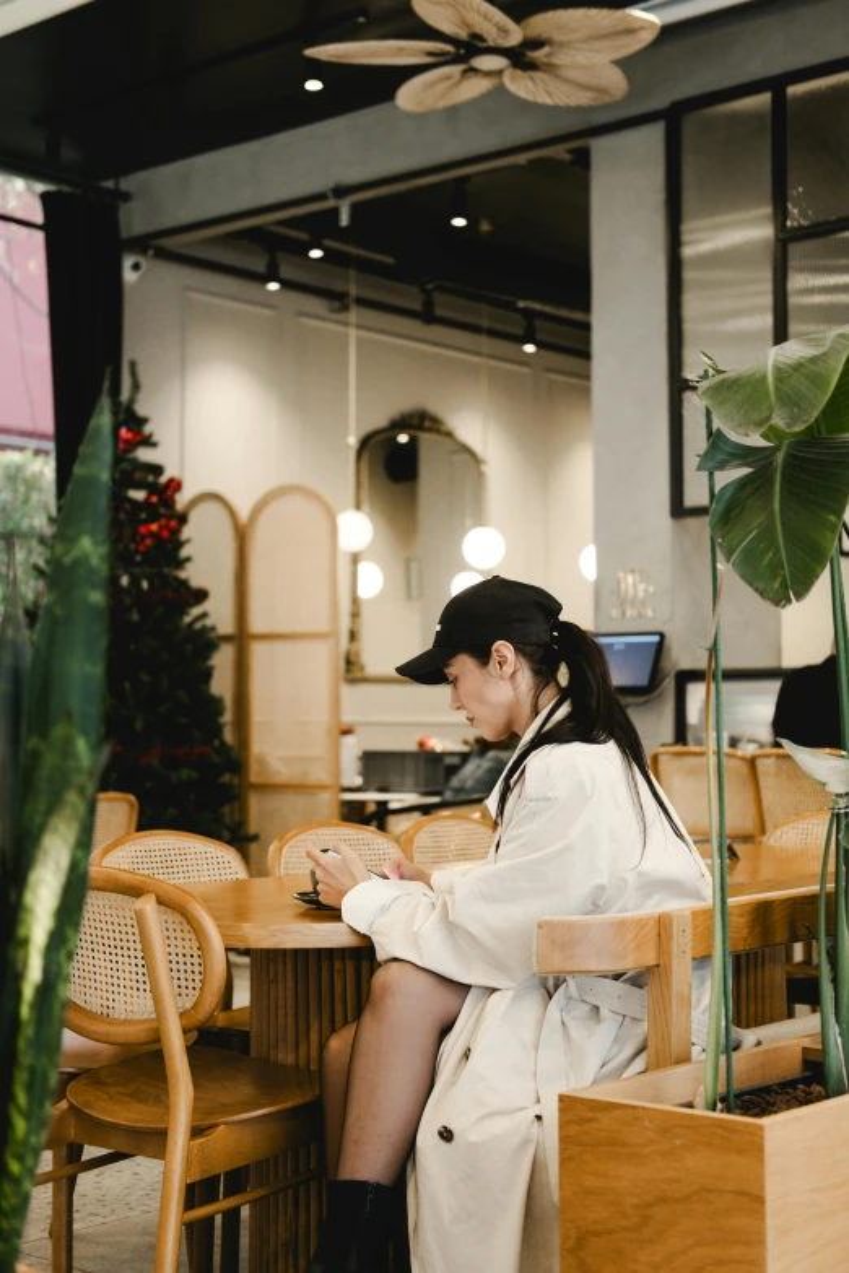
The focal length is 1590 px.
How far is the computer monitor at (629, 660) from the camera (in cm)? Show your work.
Endpoints: (594, 638), (664, 638)
Physical span: about 30.4 cm
Apparent span = 664 - 594 = 70 px
Distance = focal length * physical span / apparent span = 1590 * 30.4 / 70 = 690.5 cm
